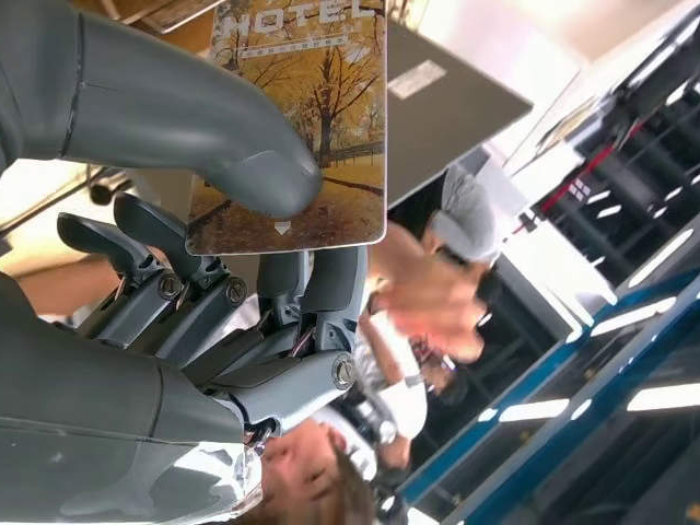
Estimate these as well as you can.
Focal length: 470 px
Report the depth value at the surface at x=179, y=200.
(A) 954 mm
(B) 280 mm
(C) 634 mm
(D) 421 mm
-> (D) 421 mm
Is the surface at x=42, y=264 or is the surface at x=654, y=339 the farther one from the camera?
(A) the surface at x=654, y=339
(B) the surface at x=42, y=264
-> (A) the surface at x=654, y=339
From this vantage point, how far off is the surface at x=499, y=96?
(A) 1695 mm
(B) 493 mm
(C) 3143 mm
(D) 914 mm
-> (B) 493 mm
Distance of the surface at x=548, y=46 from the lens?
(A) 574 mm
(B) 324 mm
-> (A) 574 mm
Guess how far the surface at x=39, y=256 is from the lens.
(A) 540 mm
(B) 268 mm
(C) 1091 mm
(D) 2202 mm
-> (A) 540 mm
